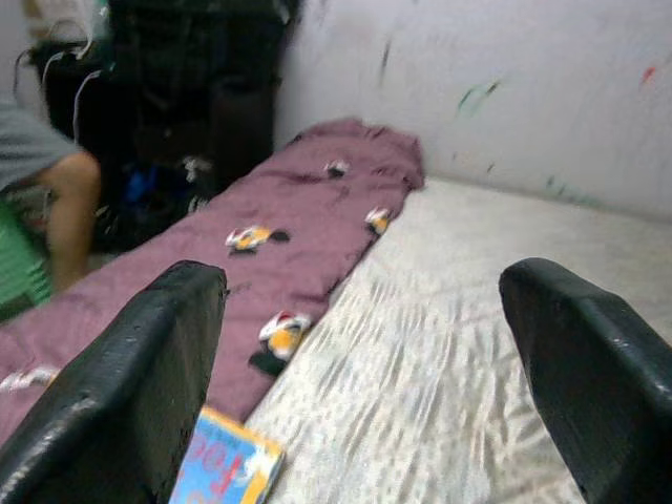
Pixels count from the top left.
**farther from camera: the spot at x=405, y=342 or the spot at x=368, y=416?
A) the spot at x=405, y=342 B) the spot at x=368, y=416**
A

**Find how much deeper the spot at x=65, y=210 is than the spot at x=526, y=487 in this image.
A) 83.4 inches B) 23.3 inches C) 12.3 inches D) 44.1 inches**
B

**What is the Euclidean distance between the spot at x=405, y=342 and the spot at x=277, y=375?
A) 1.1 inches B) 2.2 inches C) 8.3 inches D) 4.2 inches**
C

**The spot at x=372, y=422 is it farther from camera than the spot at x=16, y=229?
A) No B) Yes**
A

